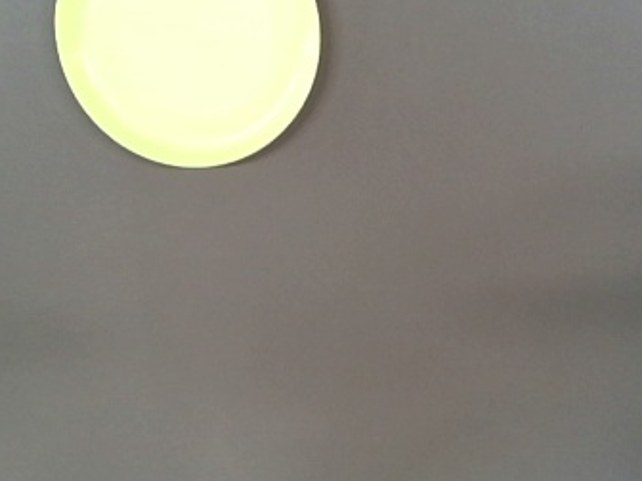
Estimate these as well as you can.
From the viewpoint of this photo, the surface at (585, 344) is 0.601 meters away.
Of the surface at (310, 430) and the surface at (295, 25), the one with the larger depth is the surface at (310, 430).
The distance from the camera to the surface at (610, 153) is 0.554 meters.
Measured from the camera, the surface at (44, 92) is 0.554 meters away.
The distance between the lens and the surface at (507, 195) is 0.566 meters.
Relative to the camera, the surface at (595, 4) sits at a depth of 0.523 meters.
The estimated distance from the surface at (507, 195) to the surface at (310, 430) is 0.258 meters.
